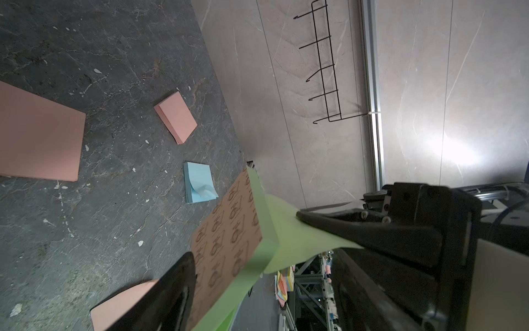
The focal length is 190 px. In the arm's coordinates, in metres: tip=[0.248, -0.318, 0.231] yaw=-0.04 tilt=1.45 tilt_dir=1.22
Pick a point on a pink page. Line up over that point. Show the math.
Pink page: pixel (46, 161)
Going straight down, the gripper lands at: (20, 295)
Error right in the picture ≈ -0.051 m (as if seen from straight overhead; perspective puts the point's pixel right of the landing spot)
Error up in the picture ≈ 0.094 m
Picture right, in the arm's axes = (cos(yaw), sin(yaw)) = (cos(-0.04), sin(-0.04)) = (0.999, -0.040)
Picture up, in the arm's axes = (-sin(yaw), cos(yaw)) = (0.040, 0.999)
Move = error right × picture right + error up × picture up = -0.051 × (0.999, -0.040) + 0.094 × (0.040, 0.999) = (-0.047, 0.096) m
New position = tip + move = (0.248, -0.318) + (-0.047, 0.096) = (0.201, -0.222) m
Distance to move = √((-0.047)² + 0.096²) = 0.107 m
Lined up to begin with (within 0.02 m)? 0.107 ≥ 0.02, so no
